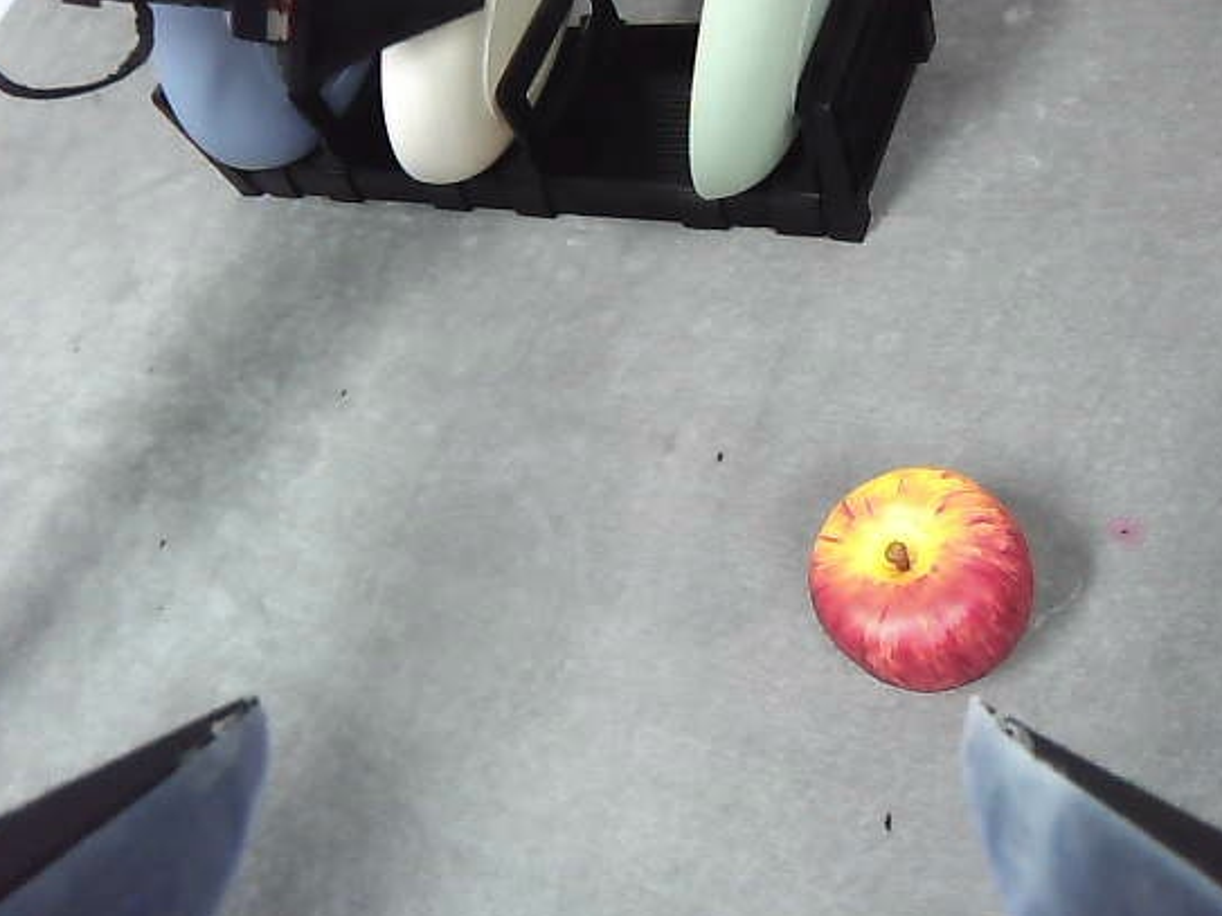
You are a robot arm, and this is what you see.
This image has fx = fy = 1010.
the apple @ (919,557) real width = 0.071 meters
